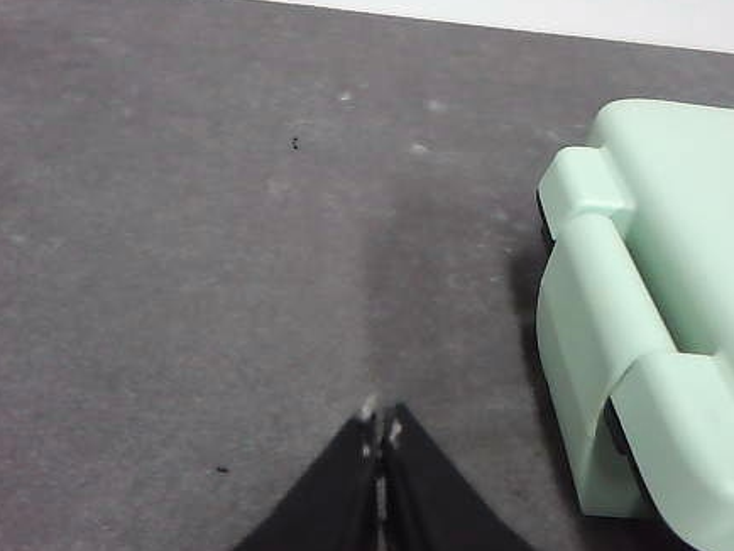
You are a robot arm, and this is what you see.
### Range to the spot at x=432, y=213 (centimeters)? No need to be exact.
40

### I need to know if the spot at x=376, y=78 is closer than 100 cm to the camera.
yes

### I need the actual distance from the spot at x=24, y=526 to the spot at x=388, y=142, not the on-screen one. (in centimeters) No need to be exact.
30

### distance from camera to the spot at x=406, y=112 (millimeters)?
505

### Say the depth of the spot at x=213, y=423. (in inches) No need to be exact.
11

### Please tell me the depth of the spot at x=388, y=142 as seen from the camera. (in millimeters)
465

